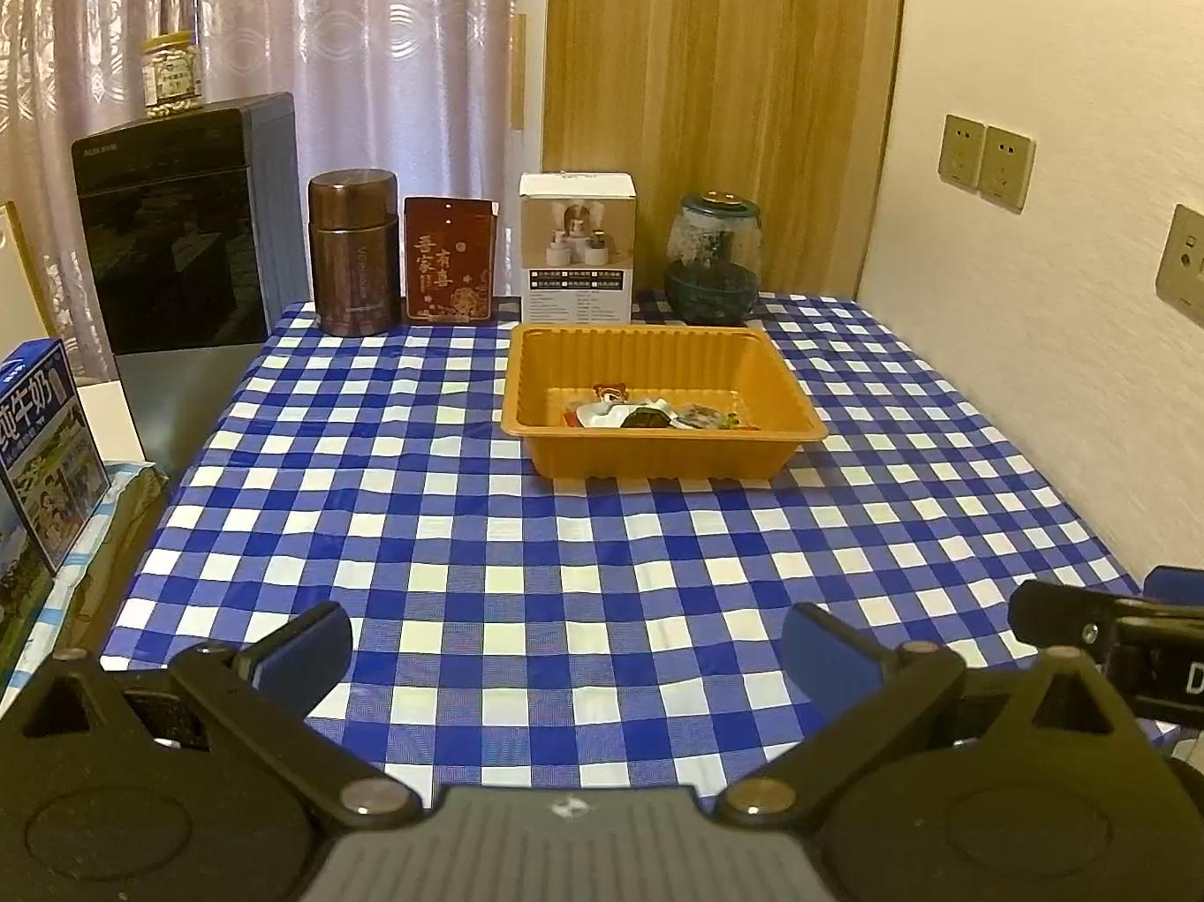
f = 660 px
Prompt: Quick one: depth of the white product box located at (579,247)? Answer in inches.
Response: I'd say 29.2 in.

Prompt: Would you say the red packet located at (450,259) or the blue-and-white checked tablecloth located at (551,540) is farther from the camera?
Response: I'd go with the red packet.

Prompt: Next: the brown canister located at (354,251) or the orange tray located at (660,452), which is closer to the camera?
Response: The orange tray is closer.

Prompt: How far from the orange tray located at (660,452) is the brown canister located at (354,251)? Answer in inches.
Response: Looks like 17.5 in.

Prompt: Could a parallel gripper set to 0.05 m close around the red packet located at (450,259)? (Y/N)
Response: N

